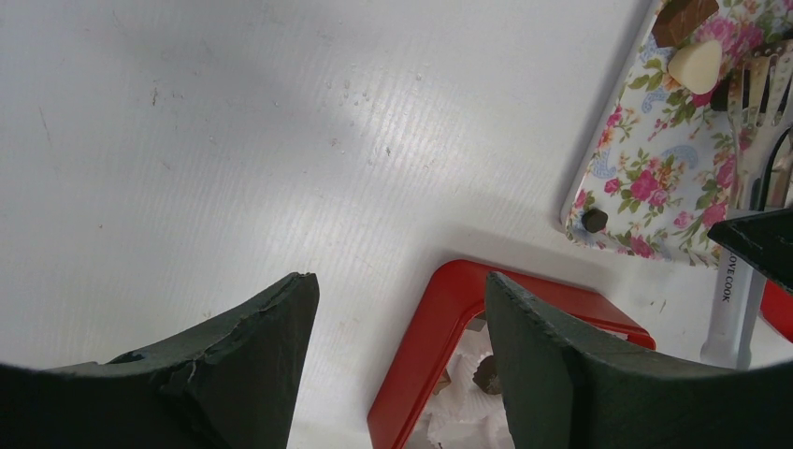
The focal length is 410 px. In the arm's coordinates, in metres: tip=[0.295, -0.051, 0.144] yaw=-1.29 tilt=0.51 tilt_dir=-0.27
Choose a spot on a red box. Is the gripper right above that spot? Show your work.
Red box: pixel (453, 299)
Going straight down, the gripper lands at: (344, 174)
Offset right in the picture ≈ 0.062 m
Offset up in the picture ≈ -0.081 m
Picture right, in the arm's axes = (cos(yaw), sin(yaw)) = (cos(-1.29), sin(-1.29)) = (0.277, -0.961)
Picture up, in the arm's axes = (-sin(yaw), cos(yaw)) = (0.961, 0.277)
Move = offset right × picture right + offset up × picture up = 0.062 × (0.277, -0.961) + (-0.081) × (0.961, 0.277) = (-0.061, -0.082) m
Goal = tip + move = (0.295, -0.051) + (-0.061, -0.082) = (0.234, -0.133) m
Length of the move = √((-0.061)² + (-0.082)²) = 0.102 m
Lined up (within 0.02 m)? 0.102 ≥ 0.02, so no
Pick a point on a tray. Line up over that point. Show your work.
Tray: pixel (656, 166)
Going straight down, the gripper lands at: (344, 174)
Offset right in the picture ≈ 0.241 m
Offset up in the picture ≈ -0.011 m
Picture right, in the arm's axes = (cos(yaw), sin(yaw)) = (cos(-1.29), sin(-1.29)) = (0.277, -0.961)
Picture up, in the arm's axes = (-sin(yaw), cos(yaw)) = (0.961, 0.277)
Move = offset right × picture right + offset up × picture up = 0.241 × (0.277, -0.961) + (-0.011) × (0.961, 0.277) = (0.056, -0.235) m
Goal = tip + move = (0.295, -0.051) + (0.056, -0.235) = (0.351, -0.286) m
Length of the move = √(0.056² + (-0.235)²) = 0.242 m
Already lined up (within 0.02 m)? 0.242 ≥ 0.02, so no
